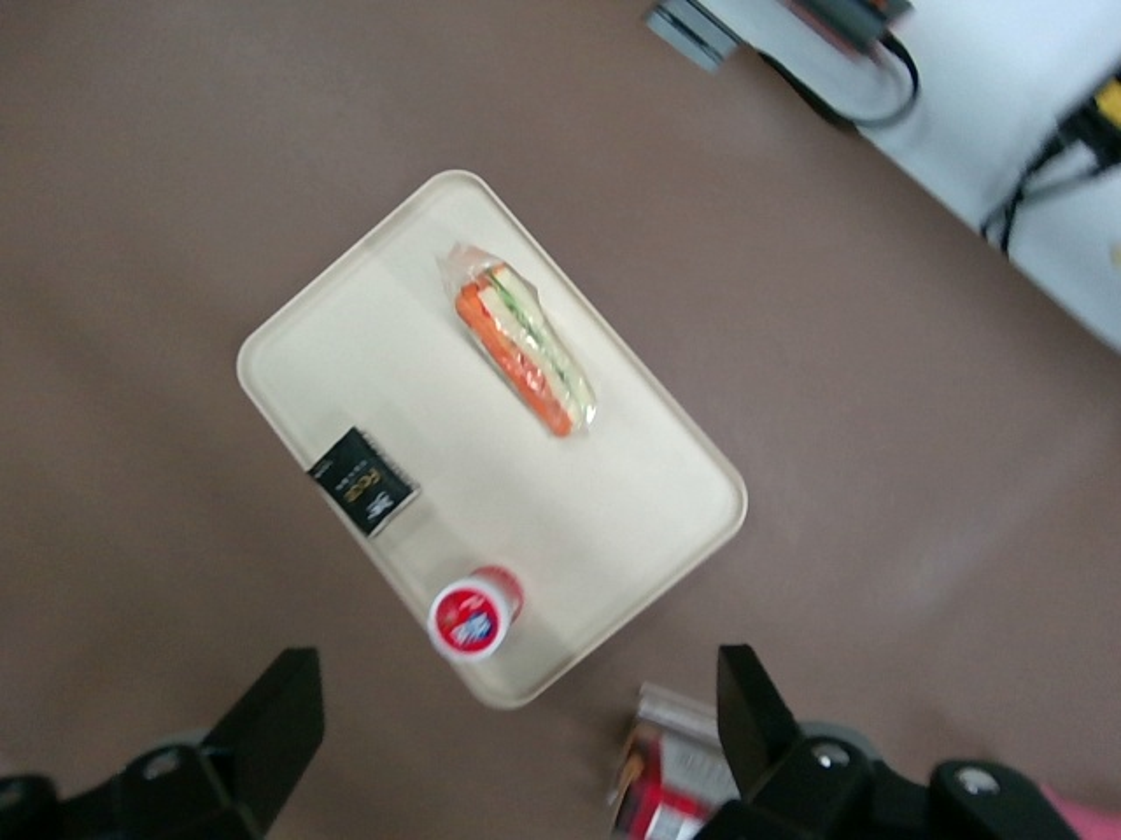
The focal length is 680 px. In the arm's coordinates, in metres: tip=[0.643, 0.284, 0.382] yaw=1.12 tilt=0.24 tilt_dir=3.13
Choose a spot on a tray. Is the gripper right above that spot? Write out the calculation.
Tray: at (605, 515)
Where the gripper would land: (610, 528)
Error right in the picture ≈ -0.004 m
Error up in the picture ≈ 0.010 m
Picture right, in the arm's axes = (cos(yaw), sin(yaw)) = (cos(1.12), sin(1.12)) = (0.436, 0.900)
Picture up, in the arm's axes = (-sin(yaw), cos(yaw)) = (-0.900, 0.436)
Move = error right × picture right + error up × picture up = -0.004 × (0.436, 0.900) + 0.010 × (-0.900, 0.436) = (-0.011, 0.001) m
Goal = tip + move = (0.643, 0.284) + (-0.011, 0.001) = (0.632, 0.285) m
Length of the move = √((-0.011)² + 0.001²) = 0.011 m
Lined up (within 0.02 m)? 0.011 < 0.02, so yes
